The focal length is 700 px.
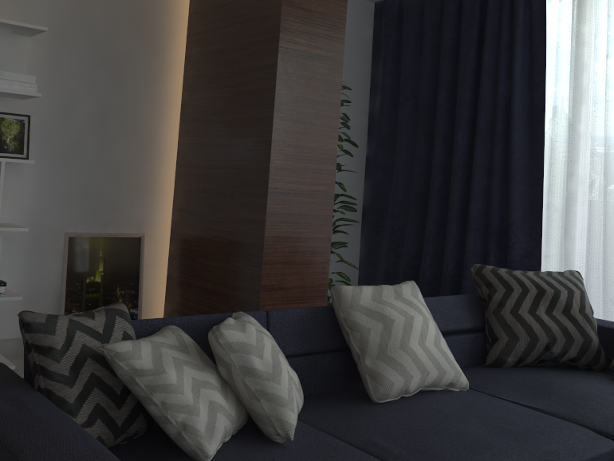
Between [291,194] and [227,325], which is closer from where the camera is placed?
[227,325]

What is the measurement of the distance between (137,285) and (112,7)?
173 centimetres

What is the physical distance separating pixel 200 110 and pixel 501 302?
2.14 meters

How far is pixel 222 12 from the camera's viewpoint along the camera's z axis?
162 inches

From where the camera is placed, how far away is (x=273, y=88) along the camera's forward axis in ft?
12.1

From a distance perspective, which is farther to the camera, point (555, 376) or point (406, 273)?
point (406, 273)

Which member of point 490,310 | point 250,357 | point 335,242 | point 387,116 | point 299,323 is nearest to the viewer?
point 250,357

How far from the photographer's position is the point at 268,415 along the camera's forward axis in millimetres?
2123

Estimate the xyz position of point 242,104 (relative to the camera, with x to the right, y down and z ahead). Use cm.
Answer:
(-37, -70, 392)

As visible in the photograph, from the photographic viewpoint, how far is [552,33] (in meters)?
4.27

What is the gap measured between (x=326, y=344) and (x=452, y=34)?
2892 mm

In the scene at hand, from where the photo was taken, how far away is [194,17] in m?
4.39

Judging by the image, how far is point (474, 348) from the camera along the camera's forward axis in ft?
10.7

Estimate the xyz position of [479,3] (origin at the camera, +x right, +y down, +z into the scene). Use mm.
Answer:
(1172, -1534, 4595)

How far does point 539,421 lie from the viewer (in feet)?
8.19

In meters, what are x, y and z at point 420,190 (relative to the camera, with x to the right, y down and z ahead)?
(0.82, -0.29, 5.04)

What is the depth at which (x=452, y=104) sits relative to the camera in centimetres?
485

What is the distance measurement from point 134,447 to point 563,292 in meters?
2.11

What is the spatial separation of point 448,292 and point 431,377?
2181 mm

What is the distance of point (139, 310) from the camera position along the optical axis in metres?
4.54

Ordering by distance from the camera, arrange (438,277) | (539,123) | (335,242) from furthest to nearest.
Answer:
(438,277)
(335,242)
(539,123)

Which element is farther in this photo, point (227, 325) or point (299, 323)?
point (299, 323)

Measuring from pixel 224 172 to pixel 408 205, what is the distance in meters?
1.65
